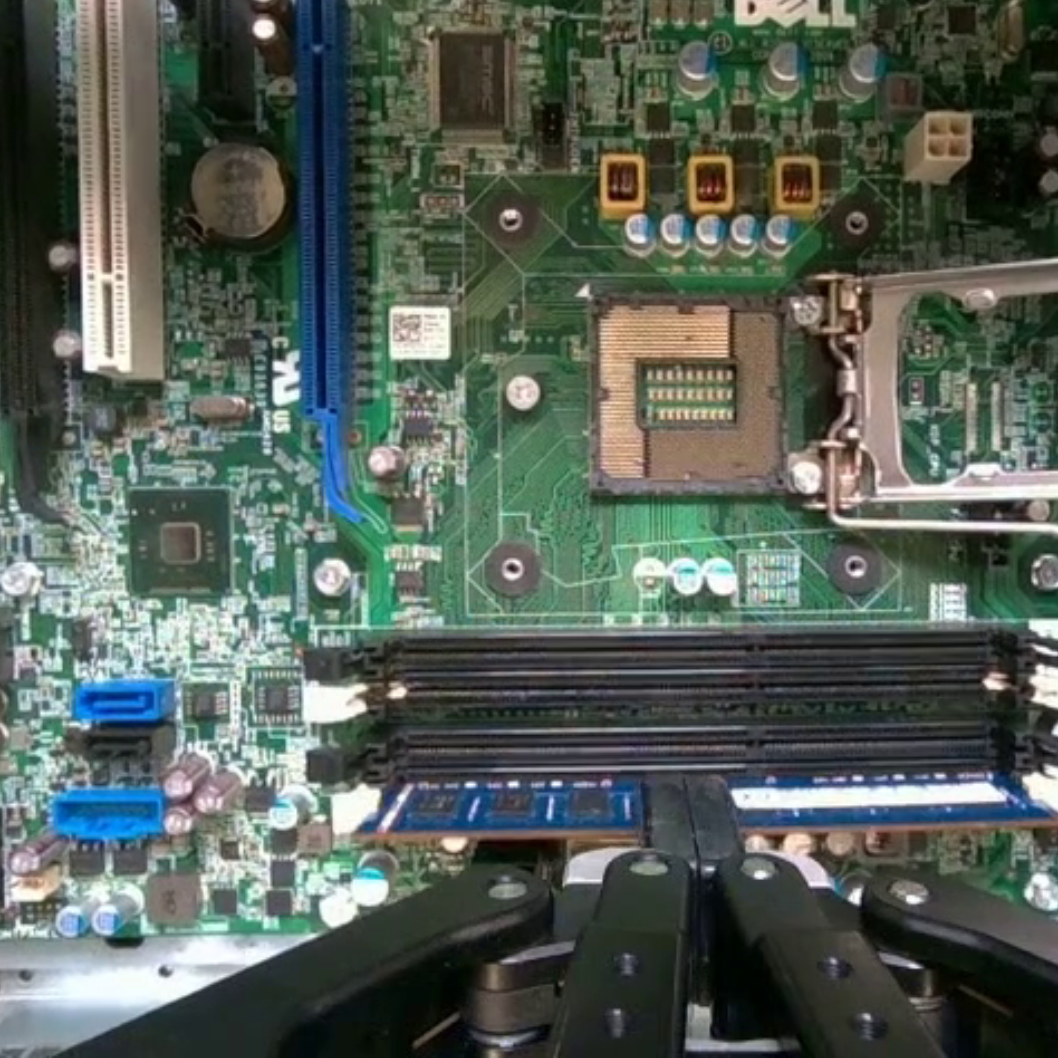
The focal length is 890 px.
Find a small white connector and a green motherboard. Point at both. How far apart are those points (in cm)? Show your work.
Small white connector: at (940, 141), depth ≈ 18.0 cm
Green motherboard: at (608, 177), depth ≈ 18.6 cm
Difference across the image ≈ 6.9 cm
Depth difference = 18.6 − 18.0 = 0.6 cm
Total distance = √(difference across the image² + depth difference²) = √(6.9² + 0.6²) = 6.9 cm
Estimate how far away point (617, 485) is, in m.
0.19
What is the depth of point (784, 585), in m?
0.20
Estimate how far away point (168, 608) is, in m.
0.19
